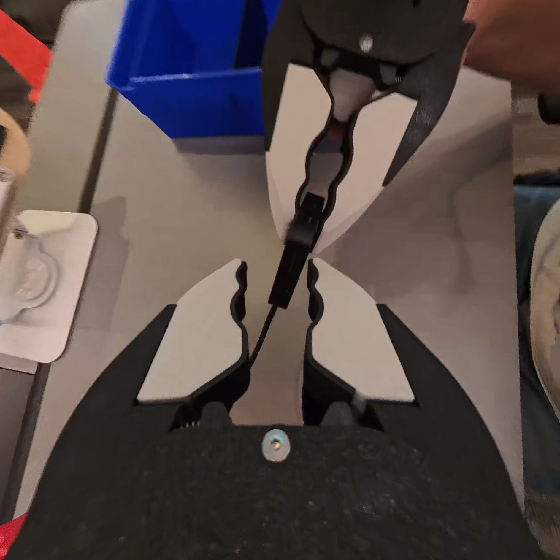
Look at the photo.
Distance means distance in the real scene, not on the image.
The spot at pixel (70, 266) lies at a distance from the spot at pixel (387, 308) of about 45.0cm.
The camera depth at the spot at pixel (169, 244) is 34.3cm.
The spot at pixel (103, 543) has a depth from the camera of 3.8cm.
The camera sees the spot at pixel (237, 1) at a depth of 34.2cm.
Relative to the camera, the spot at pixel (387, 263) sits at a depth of 28.5cm.
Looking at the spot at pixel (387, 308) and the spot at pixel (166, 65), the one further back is the spot at pixel (166, 65).
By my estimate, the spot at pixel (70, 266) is 36.3cm from the camera.
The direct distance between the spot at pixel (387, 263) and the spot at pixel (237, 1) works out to 42.7cm.
